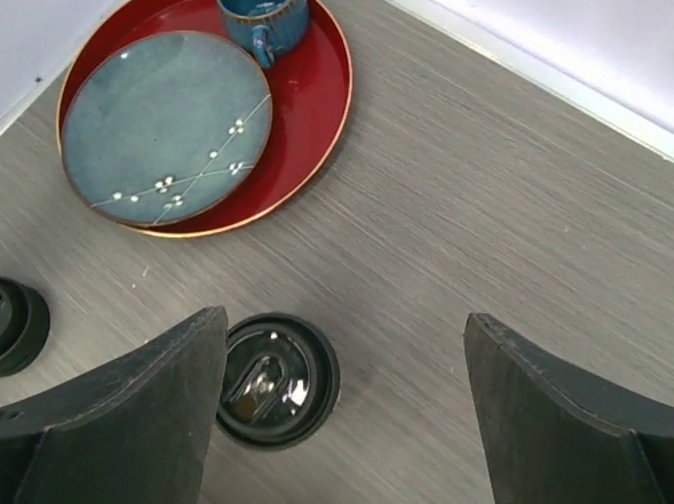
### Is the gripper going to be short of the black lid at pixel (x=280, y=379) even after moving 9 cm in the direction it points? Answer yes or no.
no

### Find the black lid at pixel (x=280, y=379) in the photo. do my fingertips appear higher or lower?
The fingertips are higher in the photo.

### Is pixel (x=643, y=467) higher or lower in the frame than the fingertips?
In the frame, pixel (x=643, y=467) appears lower than the fingertips.

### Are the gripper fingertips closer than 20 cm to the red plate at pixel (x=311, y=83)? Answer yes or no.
no

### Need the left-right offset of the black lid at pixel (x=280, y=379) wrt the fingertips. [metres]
0.043 m left, roughly.

